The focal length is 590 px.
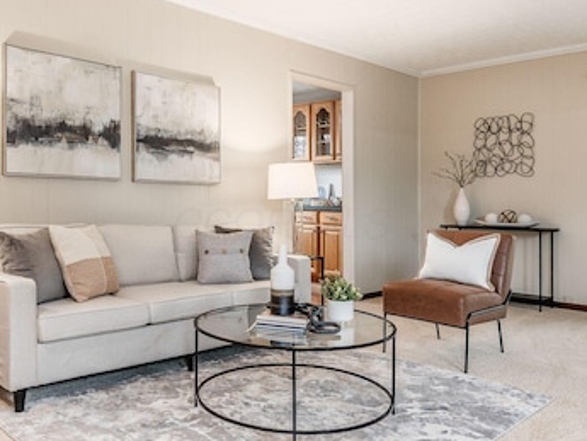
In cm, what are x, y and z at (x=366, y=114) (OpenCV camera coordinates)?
(74, -107, 595)

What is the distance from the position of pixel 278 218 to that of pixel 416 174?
7.36 ft

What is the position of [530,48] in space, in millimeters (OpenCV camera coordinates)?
(2241, -1630, 5615)

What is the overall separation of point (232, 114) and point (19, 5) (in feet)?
5.68

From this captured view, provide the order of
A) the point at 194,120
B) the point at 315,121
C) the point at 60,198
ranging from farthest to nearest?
the point at 315,121 > the point at 194,120 > the point at 60,198

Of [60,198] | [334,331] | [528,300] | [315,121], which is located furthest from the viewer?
[315,121]

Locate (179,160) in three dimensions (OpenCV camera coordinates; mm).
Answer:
(-837, -435, 4273)

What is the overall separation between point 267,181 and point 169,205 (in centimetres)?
99

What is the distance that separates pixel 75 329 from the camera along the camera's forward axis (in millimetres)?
2819

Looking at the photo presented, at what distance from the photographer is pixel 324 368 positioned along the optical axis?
332cm

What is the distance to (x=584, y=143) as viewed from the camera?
549 centimetres

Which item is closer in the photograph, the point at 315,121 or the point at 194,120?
the point at 194,120

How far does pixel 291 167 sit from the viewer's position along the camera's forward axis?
460 cm

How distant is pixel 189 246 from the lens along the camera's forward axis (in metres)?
3.96

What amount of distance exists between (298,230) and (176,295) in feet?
13.1

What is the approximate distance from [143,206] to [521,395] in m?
2.66

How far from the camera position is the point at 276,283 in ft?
9.45

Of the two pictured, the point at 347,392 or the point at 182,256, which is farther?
the point at 182,256

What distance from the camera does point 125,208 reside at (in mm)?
3991

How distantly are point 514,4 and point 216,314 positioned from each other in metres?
3.24

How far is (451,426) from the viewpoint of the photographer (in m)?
2.62

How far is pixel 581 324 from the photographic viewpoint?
193 inches

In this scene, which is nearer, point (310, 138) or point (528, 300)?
point (528, 300)
